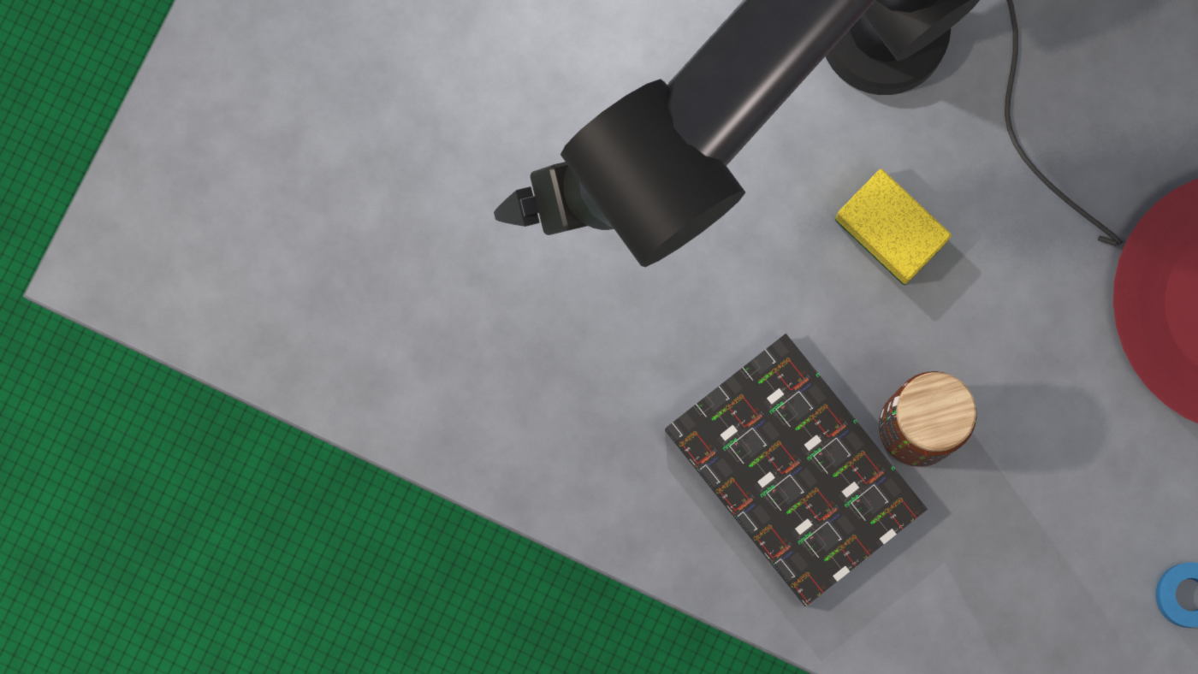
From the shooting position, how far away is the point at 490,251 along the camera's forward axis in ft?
8.612

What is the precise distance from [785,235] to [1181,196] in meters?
0.388

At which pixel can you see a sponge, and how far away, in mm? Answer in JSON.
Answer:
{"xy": [892, 227], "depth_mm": 2591}

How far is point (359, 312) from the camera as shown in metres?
2.616

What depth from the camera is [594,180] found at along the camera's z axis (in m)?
1.977

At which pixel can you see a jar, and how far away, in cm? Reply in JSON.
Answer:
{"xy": [928, 419], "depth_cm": 246.3}

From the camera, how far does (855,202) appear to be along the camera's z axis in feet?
8.512

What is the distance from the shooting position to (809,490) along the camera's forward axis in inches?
101.00

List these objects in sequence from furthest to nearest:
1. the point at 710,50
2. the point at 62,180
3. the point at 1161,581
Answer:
the point at 62,180, the point at 1161,581, the point at 710,50

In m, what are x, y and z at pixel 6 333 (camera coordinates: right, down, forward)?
(-0.782, -0.005, 3.525)

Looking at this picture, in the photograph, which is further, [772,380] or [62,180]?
[62,180]

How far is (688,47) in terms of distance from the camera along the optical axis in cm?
265.4

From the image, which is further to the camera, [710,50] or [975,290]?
[975,290]

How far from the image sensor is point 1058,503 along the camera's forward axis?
2.593m

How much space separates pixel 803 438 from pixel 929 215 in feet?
0.817

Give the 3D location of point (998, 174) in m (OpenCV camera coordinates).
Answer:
(0.394, -0.160, 2.638)

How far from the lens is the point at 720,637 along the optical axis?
3.475 m

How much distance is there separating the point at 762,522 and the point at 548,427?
0.748 feet

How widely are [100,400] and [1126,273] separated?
1489 mm
